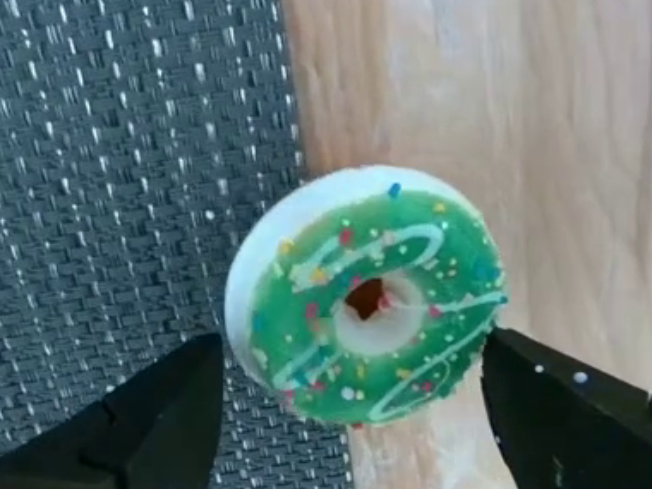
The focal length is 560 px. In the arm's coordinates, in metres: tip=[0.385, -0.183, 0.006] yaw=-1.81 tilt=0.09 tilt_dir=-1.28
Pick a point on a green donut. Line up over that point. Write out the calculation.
Green donut: pixel (364, 292)
Spot straight below the gripper: (347, 344)
Gap right in the picture ≈ 0.002 m
Gap up in the picture ≈ 0.013 m
Picture right, in the arm's axes = (cos(yaw), sin(yaw)) = (cos(-1.81), sin(-1.81)) = (-0.237, -0.972)
Picture up, in the arm's axes = (-sin(yaw), cos(yaw)) = (0.972, -0.237)
Move = gap right × picture right + gap up × picture up = 0.002 × (-0.237, -0.972) + 0.013 × (0.972, -0.237) = (0.012, -0.005) m
Target = tip + move = (0.385, -0.183) + (0.012, -0.005) = (0.397, -0.188) m
Distance to move = √(0.012² + (-0.005)²) = 0.013 m
Lined up already (within 0.02 m)? 0.013 < 0.02, so yes
